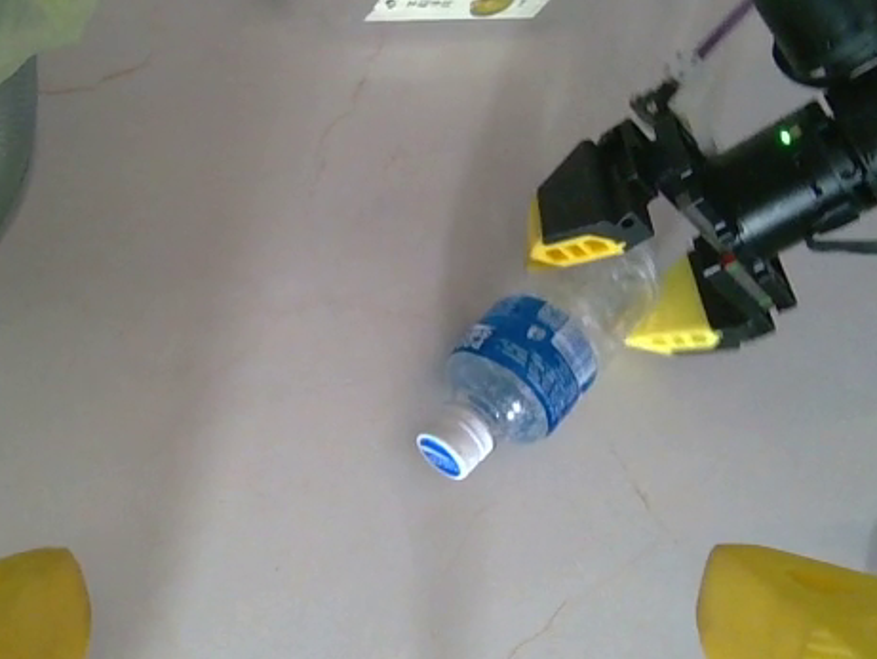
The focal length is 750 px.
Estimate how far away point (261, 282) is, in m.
0.382
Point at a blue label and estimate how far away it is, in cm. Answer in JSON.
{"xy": [524, 336], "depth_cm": 35.8}
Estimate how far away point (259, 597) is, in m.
0.337
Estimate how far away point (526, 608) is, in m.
0.379
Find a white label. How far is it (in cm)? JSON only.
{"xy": [402, 2], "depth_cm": 43.0}
